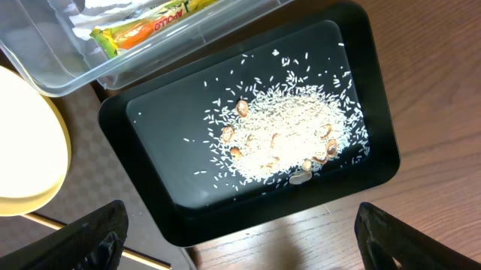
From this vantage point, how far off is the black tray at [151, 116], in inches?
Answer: 10.9 inches
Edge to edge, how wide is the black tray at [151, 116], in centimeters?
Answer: 19.5 centimeters
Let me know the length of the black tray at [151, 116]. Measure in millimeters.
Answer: 273 millimeters
